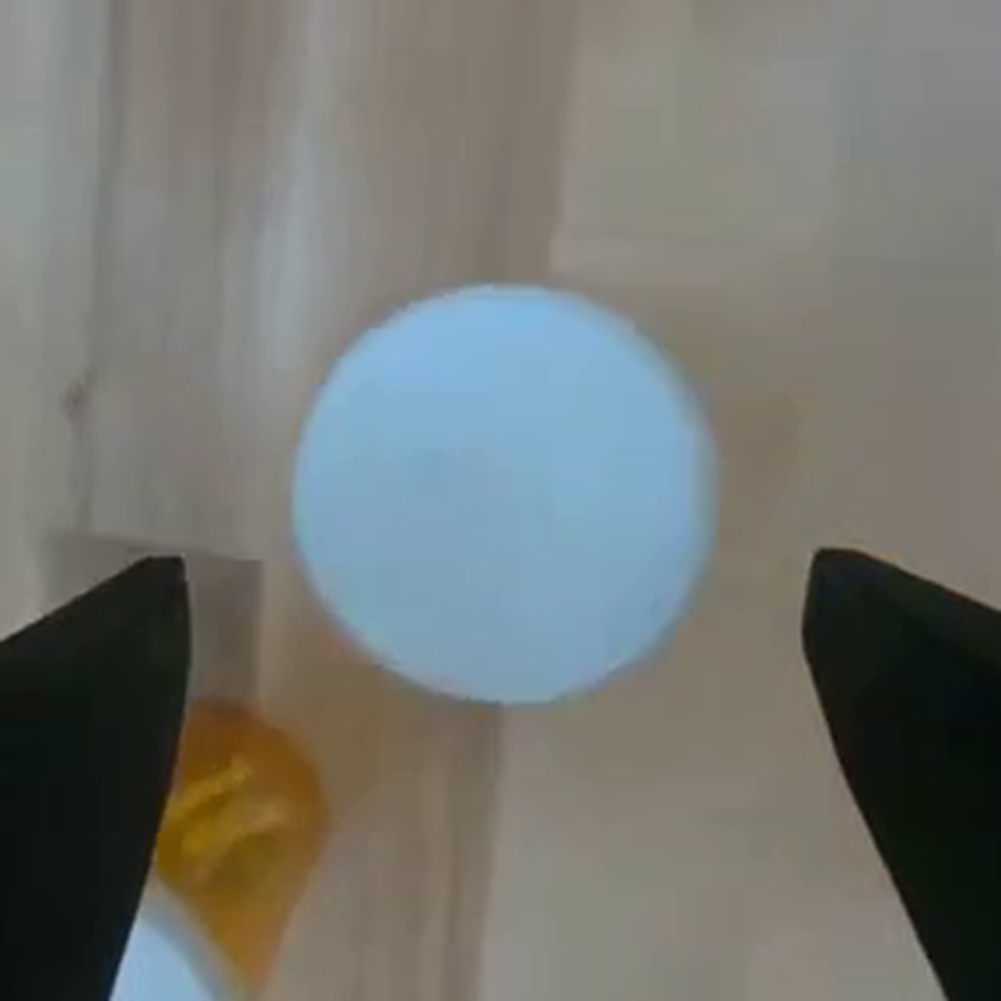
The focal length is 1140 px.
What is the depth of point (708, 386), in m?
0.178
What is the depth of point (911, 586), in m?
0.095
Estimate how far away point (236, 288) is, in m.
0.189
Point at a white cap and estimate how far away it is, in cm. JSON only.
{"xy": [509, 449], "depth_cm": 11.7}
